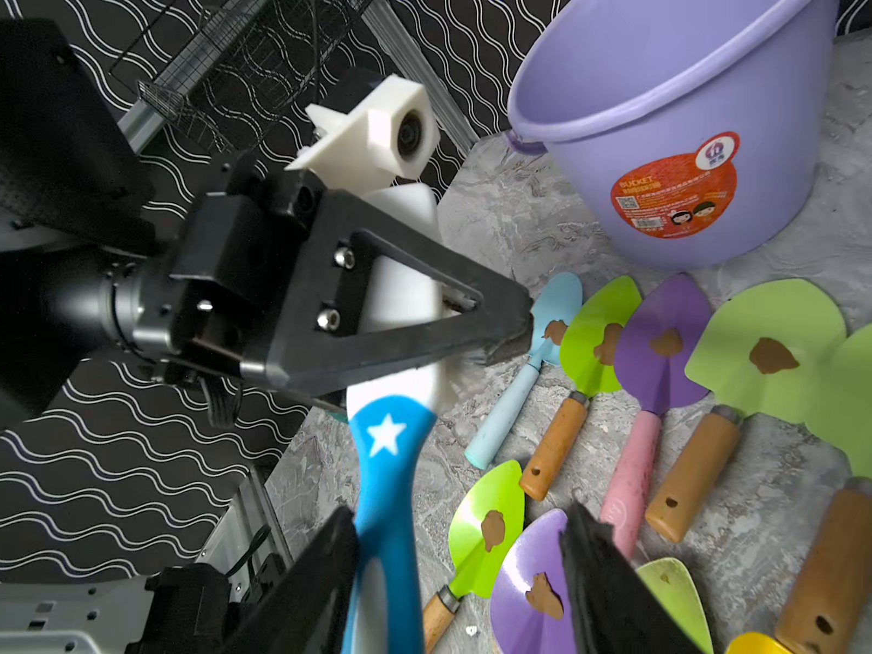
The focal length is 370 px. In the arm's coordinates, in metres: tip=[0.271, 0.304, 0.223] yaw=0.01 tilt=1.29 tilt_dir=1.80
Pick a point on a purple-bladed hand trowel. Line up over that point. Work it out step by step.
Purple-bladed hand trowel: at (664, 330)
Spot straight below the gripper: (679, 620)
Offset right in the image ≈ 0.058 m, ignoring height (the point only appears left of the landing spot because of the viewpoint)
Offset up in the image ≈ 0.171 m
Image right, in the arm's axes = (cos(yaw), sin(yaw)) = (cos(0.01), sin(0.01)) = (1.000, 0.010)
Image up, in the arm's axes = (-sin(yaw), cos(yaw)) = (-0.010, 1.000)
Move = offset right × image right + offset up × image up = 0.058 × (1.000, 0.010) + 0.171 × (-0.010, 1.000) = (0.056, 0.172) m
Target = tip + move = (0.271, 0.304) + (0.056, 0.172) = (0.327, 0.476) m
Length of the move = √(0.056² + 0.172²) = 0.181 m
Lined up already (within 0.02 m)? 0.181 ≥ 0.02, so no
